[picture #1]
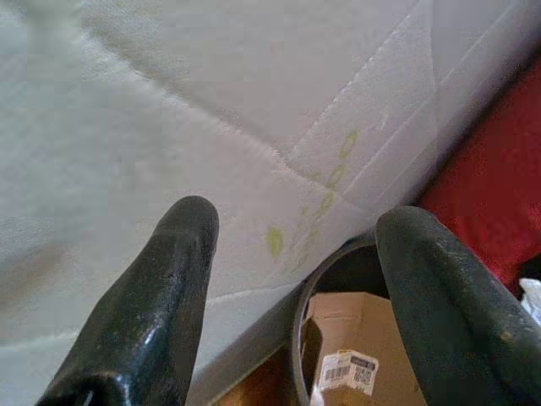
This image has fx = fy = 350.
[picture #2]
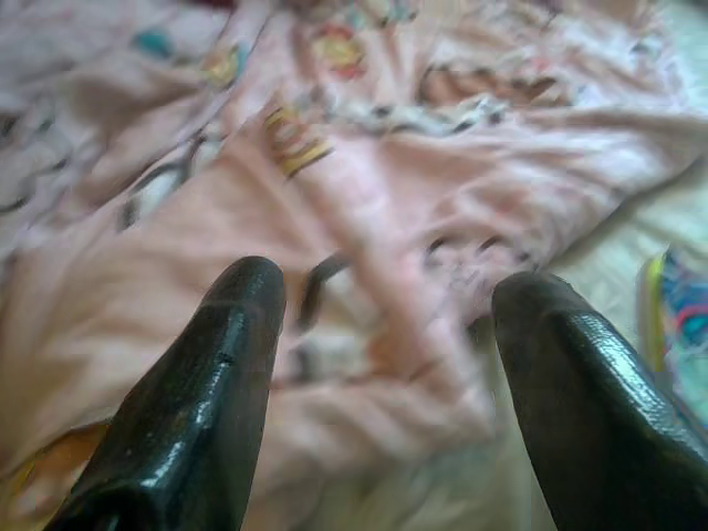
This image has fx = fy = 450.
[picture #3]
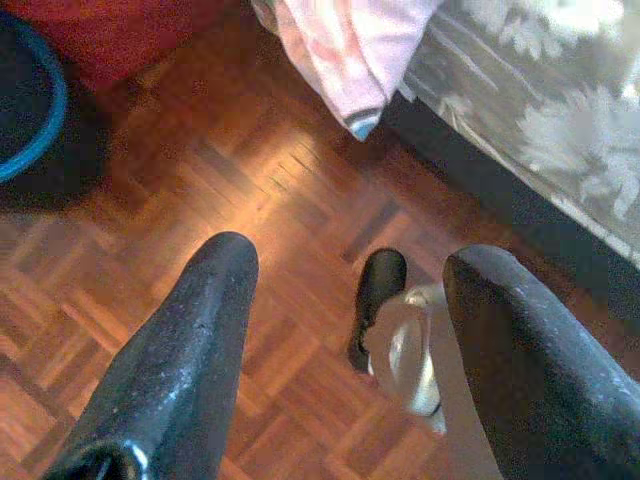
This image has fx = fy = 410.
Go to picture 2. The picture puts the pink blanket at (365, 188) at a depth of 11.8 in.
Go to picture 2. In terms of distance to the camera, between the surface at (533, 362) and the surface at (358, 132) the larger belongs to the surface at (358, 132).
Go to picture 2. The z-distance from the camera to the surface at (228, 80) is 15.9 in.
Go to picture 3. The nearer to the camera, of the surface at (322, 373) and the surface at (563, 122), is the surface at (563, 122).
